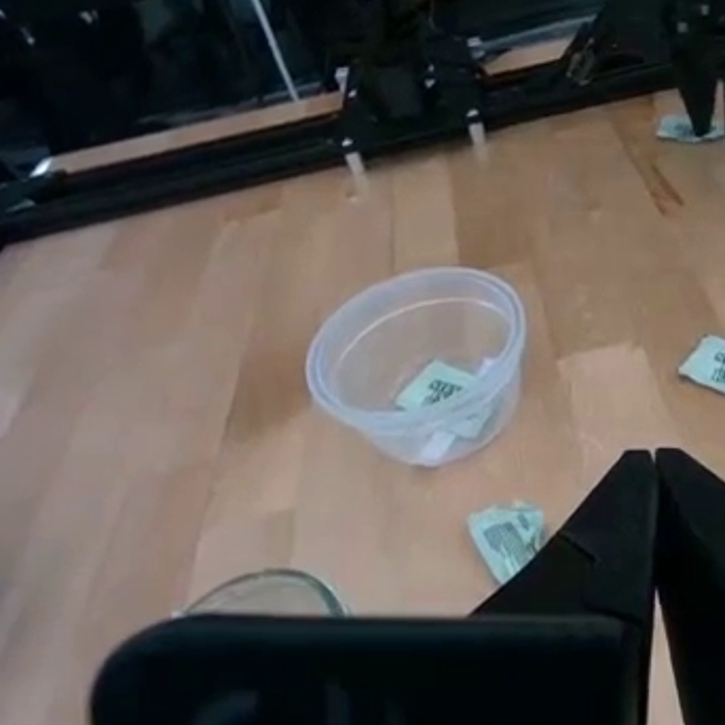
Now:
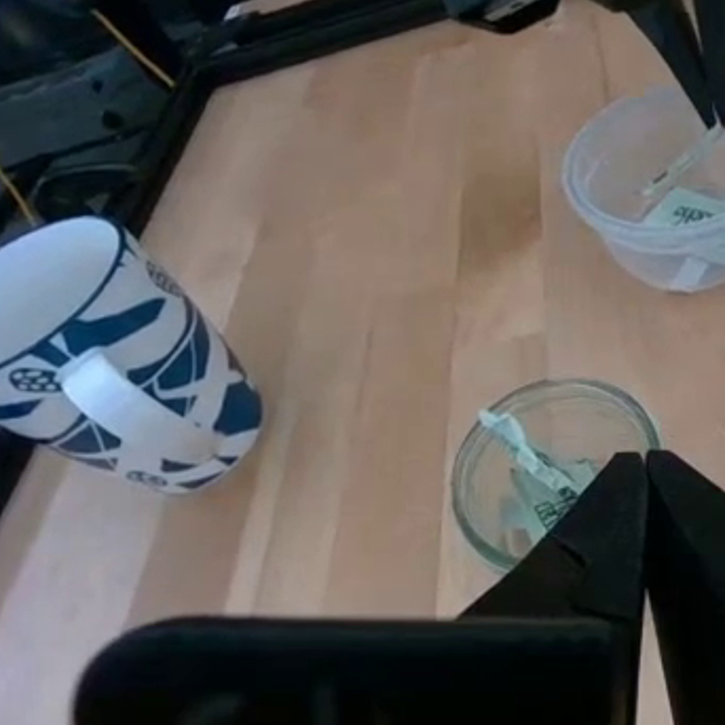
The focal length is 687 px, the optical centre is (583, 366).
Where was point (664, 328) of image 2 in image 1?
[407, 501]
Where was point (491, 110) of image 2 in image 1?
[282, 279]
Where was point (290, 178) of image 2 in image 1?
[69, 343]
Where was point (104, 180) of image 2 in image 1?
out of view
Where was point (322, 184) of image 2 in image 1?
[101, 350]
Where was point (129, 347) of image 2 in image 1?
out of view
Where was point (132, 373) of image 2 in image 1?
out of view
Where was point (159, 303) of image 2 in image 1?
out of view
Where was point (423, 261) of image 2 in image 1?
[189, 433]
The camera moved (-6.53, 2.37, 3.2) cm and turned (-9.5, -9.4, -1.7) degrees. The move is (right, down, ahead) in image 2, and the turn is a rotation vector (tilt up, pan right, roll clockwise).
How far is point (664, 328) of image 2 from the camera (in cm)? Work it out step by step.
In image 1: (407, 501)
Lens distortion: small
Without the rotation = (407, 501) rotated by (9.5, 9.4, 1.7) degrees = (523, 380)
Disparity in x = 523 - 664 = -141 px
Pixels from centre = 523 - 583 = -60 px
Depth = (focal length · move right - pixels from centre · move ahead) / disparity = (687 · (-6.53) - (-60) · 3.2) / (-141) = (-4486.11 - (-192)) / (-141) = -4294.11 / (-141) = 30.5 cm
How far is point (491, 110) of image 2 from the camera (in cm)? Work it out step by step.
In image 1: (282, 279)
Lens distortion: small
Without the rotation = (282, 279) rotated by (9.5, 9.4, 1.7) degrees = (405, 161)
Disparity in x = 405 - 491 = -86 px
Pixels from centre = 405 - 583 = -178 px
Depth = (focal length · move right - pixels from centre · move ahead) / disparity = (687 · (-6.53) - (-178) · 3.2) / (-86) = (-4486.11 - (-569.6)) / (-86) = -3916.51 / (-86) = 45.5 cm
